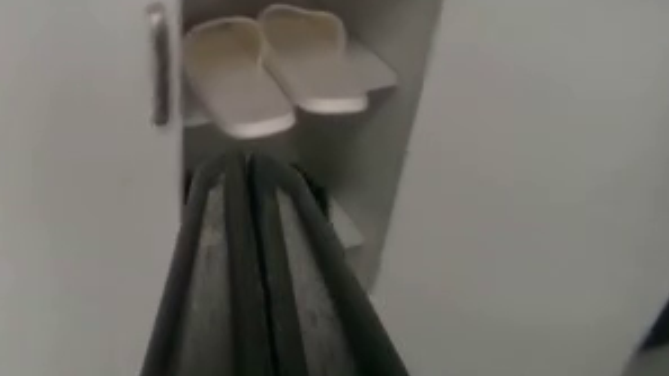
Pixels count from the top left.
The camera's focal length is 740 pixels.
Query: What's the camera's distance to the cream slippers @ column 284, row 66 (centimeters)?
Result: Around 65.9 cm.
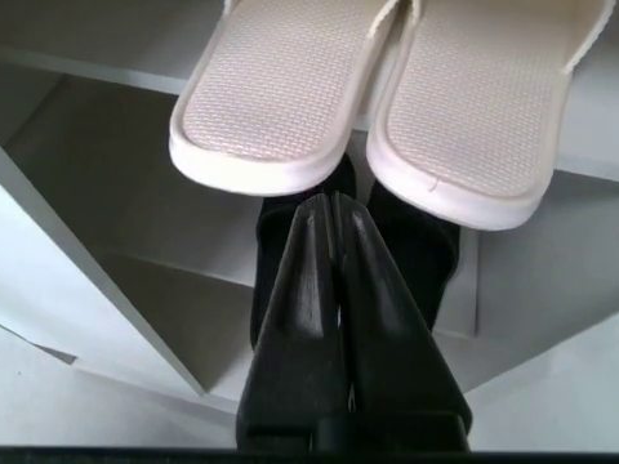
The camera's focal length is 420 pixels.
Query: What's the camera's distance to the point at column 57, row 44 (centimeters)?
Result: Around 26.2 cm.
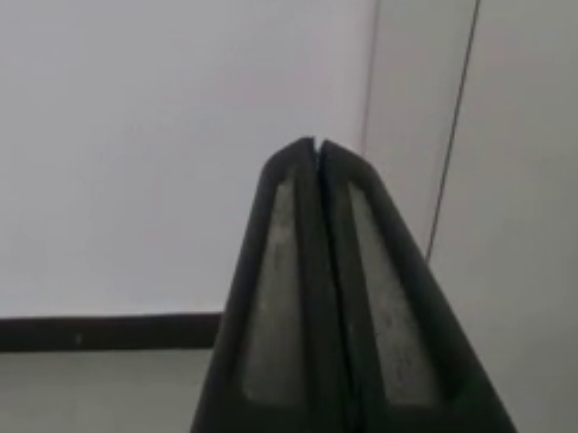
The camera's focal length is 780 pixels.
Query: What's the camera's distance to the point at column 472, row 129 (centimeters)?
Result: Around 55.1 cm.
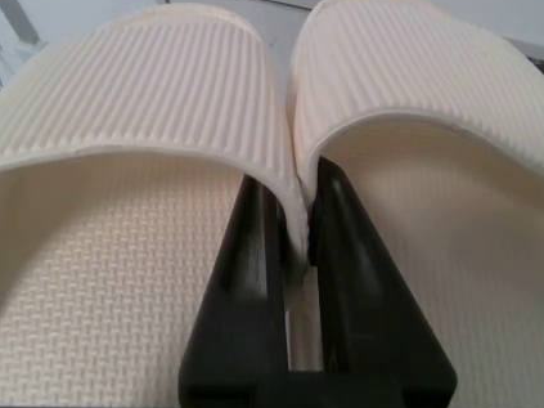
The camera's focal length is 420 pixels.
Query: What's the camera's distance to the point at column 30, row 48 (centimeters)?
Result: Around 73.1 cm.
